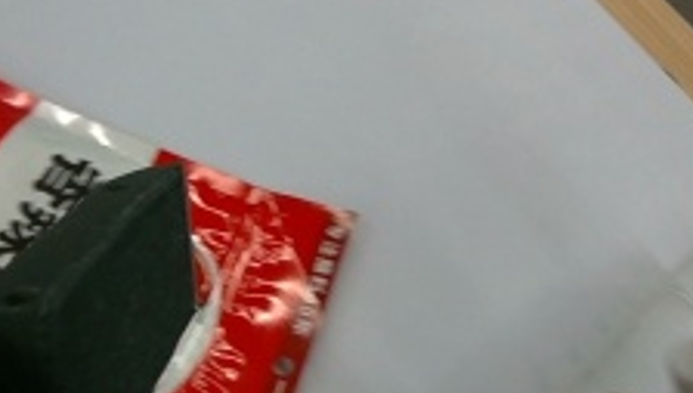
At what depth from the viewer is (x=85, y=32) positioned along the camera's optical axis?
1.152ft

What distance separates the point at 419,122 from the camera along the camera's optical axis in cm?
37.4

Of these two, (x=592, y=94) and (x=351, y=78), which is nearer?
(x=351, y=78)

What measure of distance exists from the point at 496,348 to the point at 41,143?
0.230m

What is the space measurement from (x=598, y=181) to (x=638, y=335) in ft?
0.300

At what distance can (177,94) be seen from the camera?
0.348 m

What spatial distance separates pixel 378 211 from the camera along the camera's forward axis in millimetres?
344

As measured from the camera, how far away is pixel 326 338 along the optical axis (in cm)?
30.9

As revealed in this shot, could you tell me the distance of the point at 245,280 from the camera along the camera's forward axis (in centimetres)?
30.7

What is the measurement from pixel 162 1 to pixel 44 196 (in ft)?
0.429

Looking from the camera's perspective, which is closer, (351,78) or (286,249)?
(286,249)

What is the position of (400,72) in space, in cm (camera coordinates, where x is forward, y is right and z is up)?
(38.7, 3.2, 7.2)

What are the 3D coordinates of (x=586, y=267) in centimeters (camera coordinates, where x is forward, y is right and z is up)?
(35.6, 13.0, -3.8)

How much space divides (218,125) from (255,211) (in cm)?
5.3

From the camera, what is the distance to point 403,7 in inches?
16.18

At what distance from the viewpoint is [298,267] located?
12.23 inches

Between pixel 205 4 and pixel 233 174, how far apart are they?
108mm

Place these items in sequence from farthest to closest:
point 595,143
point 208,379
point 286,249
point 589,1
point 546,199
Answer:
point 589,1 > point 595,143 > point 546,199 > point 286,249 > point 208,379

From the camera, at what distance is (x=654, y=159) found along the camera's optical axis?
1.318 feet

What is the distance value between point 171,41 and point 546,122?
21.9 centimetres

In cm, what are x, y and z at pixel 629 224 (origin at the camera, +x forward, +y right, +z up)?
(37.6, 16.3, -1.6)

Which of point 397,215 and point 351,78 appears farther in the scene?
point 351,78

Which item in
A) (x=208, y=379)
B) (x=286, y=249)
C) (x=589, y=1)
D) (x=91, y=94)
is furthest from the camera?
(x=589, y=1)
